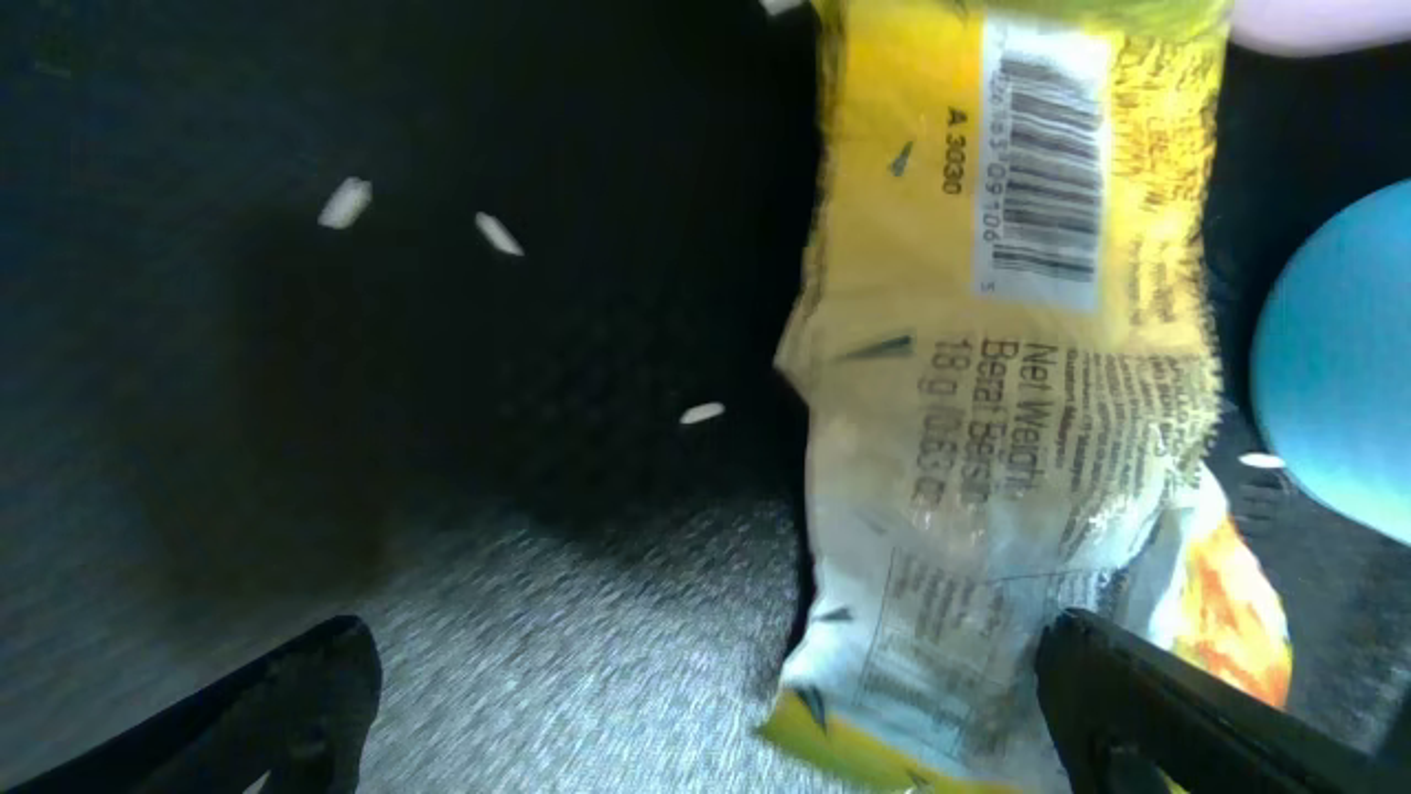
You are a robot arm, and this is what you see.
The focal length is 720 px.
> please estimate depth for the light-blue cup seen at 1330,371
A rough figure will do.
Approx. 4 in
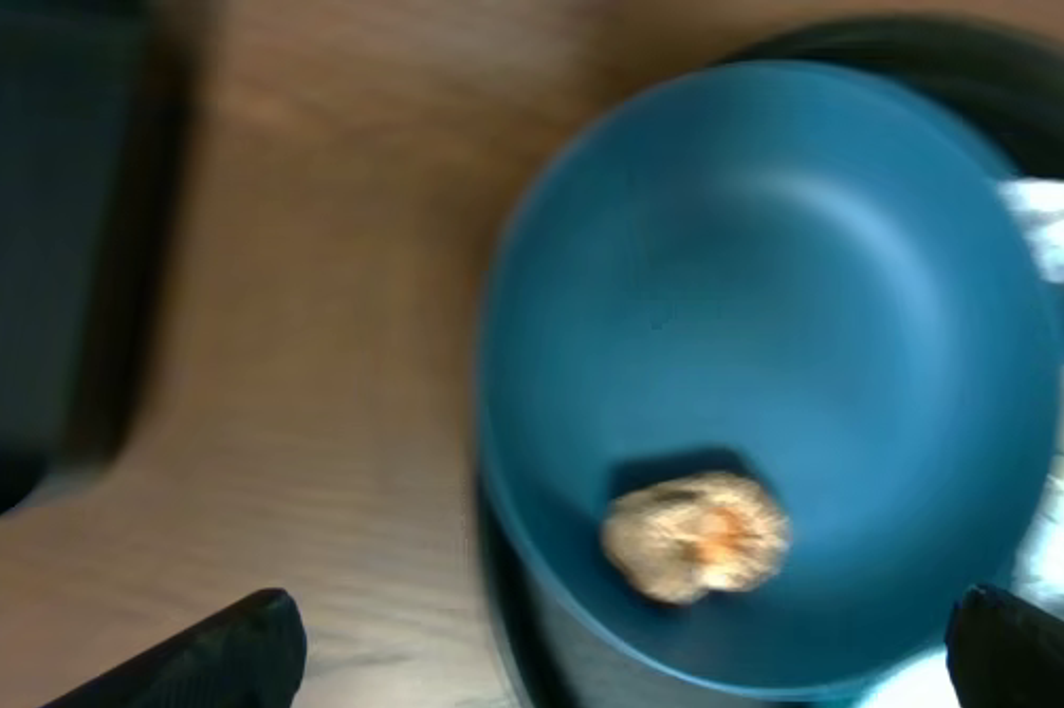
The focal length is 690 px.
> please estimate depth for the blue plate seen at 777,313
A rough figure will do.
Approx. 11 in
